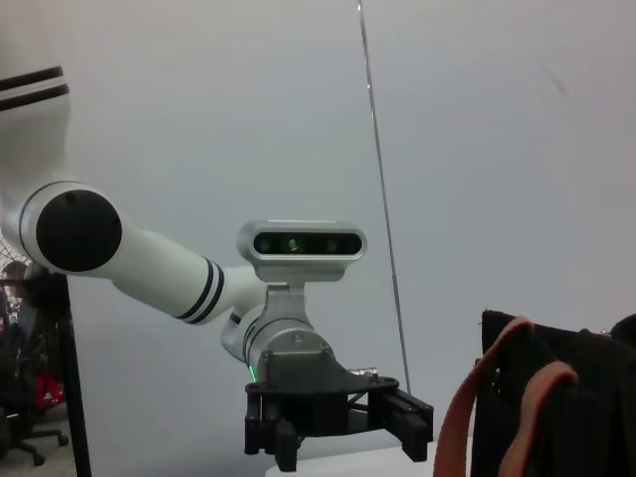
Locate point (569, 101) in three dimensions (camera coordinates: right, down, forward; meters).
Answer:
(0.341, -0.186, 0.938)

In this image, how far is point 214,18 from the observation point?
0.924 metres

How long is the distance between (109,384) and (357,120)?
0.480 m

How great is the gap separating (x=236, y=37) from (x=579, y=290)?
1.885 ft

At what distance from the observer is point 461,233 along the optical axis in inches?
36.63

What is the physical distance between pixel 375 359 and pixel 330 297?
10.4 centimetres

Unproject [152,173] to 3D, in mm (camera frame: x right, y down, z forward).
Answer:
(-220, -86, 914)

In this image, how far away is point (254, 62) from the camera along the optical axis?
925 millimetres

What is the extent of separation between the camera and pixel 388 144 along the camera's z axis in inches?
36.61

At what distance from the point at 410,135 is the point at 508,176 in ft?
0.470

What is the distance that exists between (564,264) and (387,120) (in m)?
0.308

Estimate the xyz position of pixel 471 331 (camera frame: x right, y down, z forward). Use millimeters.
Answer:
(206, 126, 929)

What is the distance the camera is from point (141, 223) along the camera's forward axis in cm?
91.3

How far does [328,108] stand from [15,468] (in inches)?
91.33

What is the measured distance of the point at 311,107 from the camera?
927mm

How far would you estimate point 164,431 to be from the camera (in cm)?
90.1

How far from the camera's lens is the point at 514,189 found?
3.065 feet

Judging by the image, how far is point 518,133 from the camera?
3.071 ft
